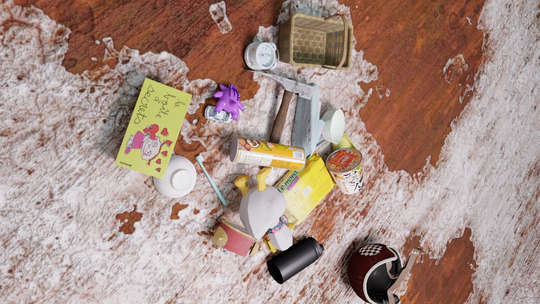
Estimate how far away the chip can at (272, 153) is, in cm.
114.6
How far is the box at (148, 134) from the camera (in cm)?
95.5
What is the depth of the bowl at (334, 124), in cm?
131.4
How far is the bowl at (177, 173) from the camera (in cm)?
103.6
